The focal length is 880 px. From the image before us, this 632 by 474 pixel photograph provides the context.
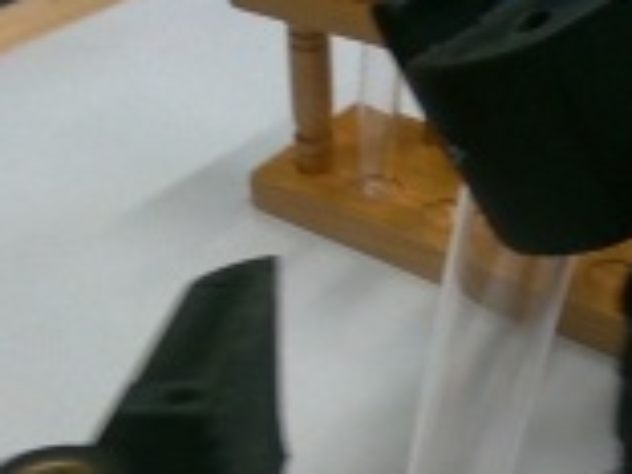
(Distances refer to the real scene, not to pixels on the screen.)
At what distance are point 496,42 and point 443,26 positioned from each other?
1.7 centimetres

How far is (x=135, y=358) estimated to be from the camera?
0.268m

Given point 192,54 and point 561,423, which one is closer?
point 561,423

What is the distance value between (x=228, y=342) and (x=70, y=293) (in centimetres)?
22.1

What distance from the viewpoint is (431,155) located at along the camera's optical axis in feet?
1.066

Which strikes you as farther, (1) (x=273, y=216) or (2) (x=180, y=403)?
(1) (x=273, y=216)

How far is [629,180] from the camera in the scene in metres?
0.079

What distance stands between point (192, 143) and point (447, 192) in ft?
0.391

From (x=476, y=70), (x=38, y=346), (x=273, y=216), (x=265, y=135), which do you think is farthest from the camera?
(x=265, y=135)

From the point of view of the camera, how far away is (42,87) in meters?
0.419

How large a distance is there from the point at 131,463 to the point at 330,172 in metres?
0.247

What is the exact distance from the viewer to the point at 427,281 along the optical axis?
0.291 metres

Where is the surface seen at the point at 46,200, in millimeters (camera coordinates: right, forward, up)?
(-101, 341, 13)

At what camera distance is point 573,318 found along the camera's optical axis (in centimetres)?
25.9

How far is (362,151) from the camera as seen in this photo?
31.1 cm

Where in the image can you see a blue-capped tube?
[484,403]

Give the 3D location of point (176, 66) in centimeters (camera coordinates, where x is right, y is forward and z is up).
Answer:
(-6.6, 43.2, 8.0)

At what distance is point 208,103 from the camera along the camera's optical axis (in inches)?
15.74
